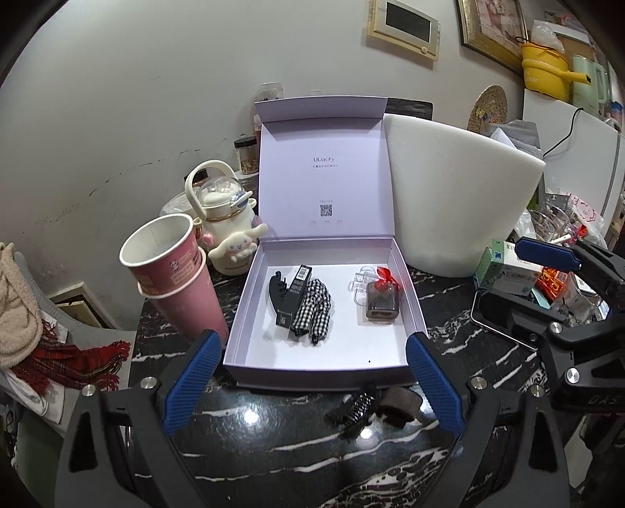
Q: Is the point at (405, 152) nearer to the point the photo was taken from than the point at (243, 410)?
A: no
Q: Need depth of the point at (266, 458) from the camera. Give it in m. A rough figure will do.
A: 0.19 metres
Q: Identify the one closer to the camera: the point at (422, 378) or the point at (497, 205).
A: the point at (422, 378)
